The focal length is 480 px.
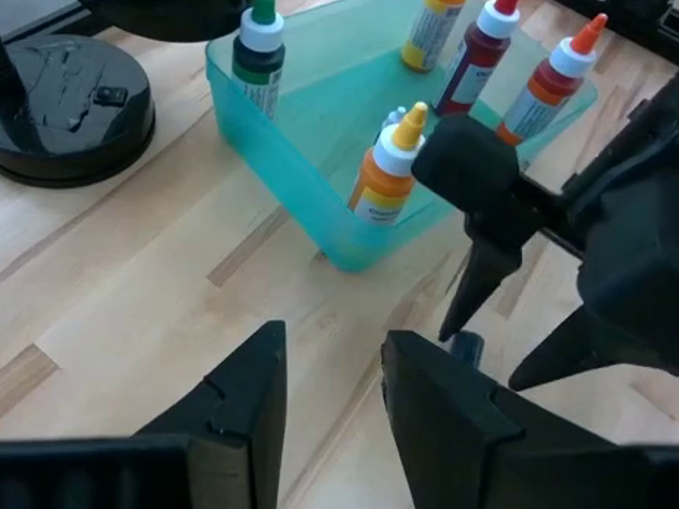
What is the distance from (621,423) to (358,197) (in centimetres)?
22.1

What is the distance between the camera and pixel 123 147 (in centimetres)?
31.4

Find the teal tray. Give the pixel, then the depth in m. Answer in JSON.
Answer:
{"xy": [263, 132], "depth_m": 0.306}

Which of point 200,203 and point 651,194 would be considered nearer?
point 651,194

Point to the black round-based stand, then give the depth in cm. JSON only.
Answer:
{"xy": [57, 106], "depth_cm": 30.6}

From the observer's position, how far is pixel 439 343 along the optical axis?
1.028 feet

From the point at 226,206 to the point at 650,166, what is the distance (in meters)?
0.24

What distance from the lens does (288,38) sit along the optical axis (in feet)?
1.19

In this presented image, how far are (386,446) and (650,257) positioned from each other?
6.83 inches

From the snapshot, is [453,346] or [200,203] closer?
[453,346]

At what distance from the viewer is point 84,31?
1.252 feet

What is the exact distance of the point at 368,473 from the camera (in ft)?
0.86

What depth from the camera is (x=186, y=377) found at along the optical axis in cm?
26.4

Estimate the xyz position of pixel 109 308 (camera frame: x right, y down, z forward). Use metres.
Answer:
(-0.139, 0.033, 0.274)

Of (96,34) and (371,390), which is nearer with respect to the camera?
(371,390)

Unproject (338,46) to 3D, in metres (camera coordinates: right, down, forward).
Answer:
(-0.002, -0.177, 0.407)

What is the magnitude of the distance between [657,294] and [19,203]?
343 millimetres

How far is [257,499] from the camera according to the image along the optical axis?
2.35 inches

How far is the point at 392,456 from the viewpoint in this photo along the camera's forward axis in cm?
27.0
